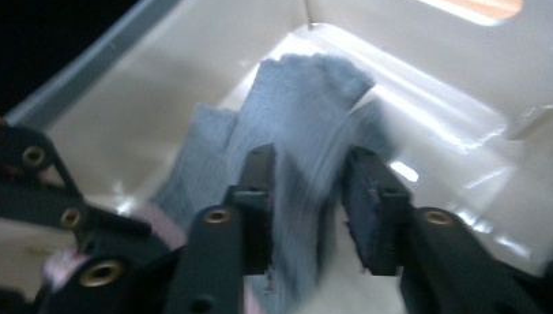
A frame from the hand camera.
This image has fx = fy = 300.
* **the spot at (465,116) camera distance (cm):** 17
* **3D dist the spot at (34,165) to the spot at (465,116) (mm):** 205
